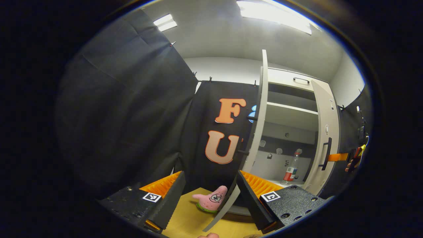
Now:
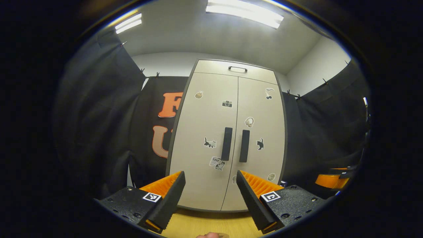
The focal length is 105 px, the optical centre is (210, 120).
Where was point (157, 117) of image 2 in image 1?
[213, 122]
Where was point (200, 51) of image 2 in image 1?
[248, 57]
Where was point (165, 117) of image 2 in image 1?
[222, 123]
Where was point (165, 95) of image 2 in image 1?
[221, 100]
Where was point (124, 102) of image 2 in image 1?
[177, 103]
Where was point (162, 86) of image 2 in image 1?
[216, 91]
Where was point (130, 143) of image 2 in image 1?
[179, 146]
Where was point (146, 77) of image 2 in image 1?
[198, 81]
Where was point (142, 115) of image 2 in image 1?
[196, 119]
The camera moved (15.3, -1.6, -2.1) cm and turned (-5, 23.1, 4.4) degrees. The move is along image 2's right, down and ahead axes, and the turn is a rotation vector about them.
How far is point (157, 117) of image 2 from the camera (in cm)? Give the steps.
Match in image 1: (213, 122)
Lens distortion: too large to triangulate
Estimated depth ≈ 93.3 cm
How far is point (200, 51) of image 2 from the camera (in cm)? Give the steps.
Match in image 1: (248, 57)
Lens distortion: too large to triangulate
Estimated depth ≈ 151.1 cm
